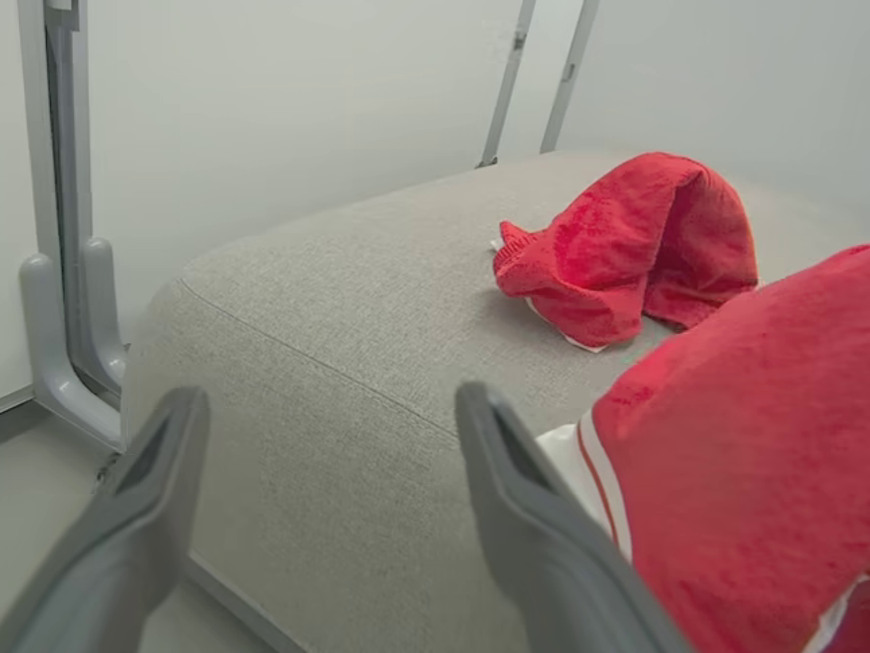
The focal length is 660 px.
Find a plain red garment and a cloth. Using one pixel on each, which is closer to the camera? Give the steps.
Plain red garment: at (643, 252), depth ~ 41.8 cm
Cloth: at (846, 447), depth ~ 18.8 cm
Comparison: 18.8 < 41.8
Closer: cloth
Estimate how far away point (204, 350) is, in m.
0.481
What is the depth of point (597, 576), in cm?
6.6
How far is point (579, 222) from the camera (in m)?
0.439
